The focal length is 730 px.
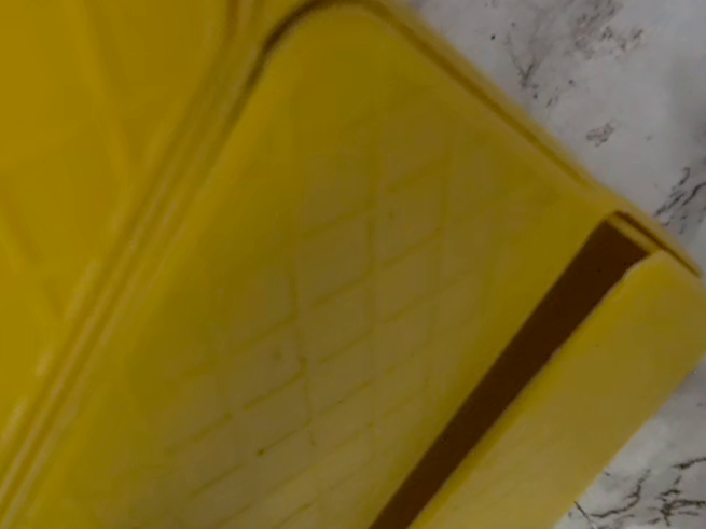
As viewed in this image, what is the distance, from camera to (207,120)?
2.46 inches

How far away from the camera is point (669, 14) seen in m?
0.197

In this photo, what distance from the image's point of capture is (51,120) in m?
0.055

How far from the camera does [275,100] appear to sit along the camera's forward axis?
65 millimetres

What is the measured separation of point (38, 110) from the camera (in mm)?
54
